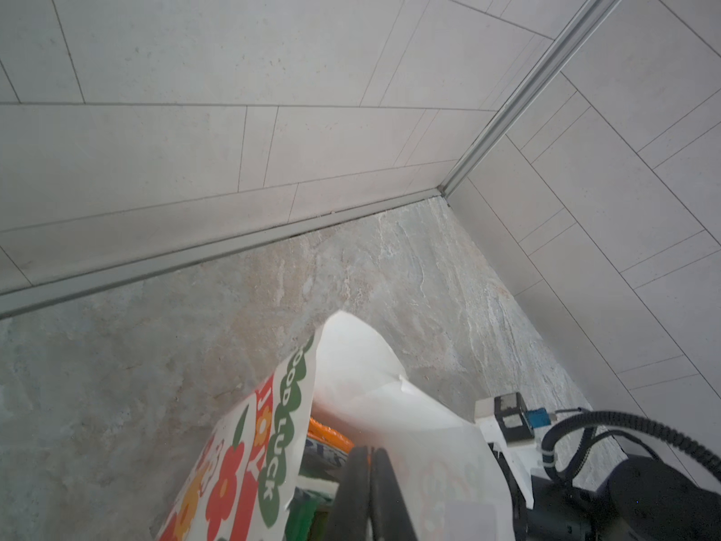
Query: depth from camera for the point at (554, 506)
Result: 27.1 centimeters
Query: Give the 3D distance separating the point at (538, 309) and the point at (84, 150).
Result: 84.1 centimeters
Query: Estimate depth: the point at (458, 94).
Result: 53.6 centimeters
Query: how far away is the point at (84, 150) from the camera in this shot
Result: 27.7 centimeters
